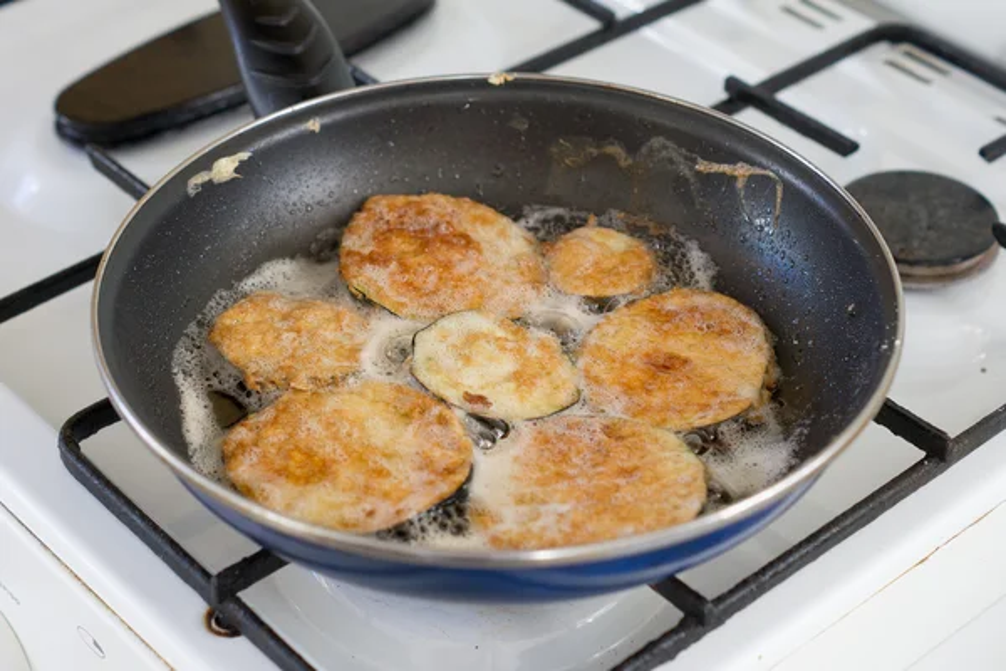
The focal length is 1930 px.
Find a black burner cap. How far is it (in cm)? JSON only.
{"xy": [929, 222], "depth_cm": 77.7}
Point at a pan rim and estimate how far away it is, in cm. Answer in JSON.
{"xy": [507, 557], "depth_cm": 55.1}
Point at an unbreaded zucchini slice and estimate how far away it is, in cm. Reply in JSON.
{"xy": [493, 366], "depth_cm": 68.2}
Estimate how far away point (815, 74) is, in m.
0.869
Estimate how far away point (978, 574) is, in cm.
68.9
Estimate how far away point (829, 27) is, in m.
0.903
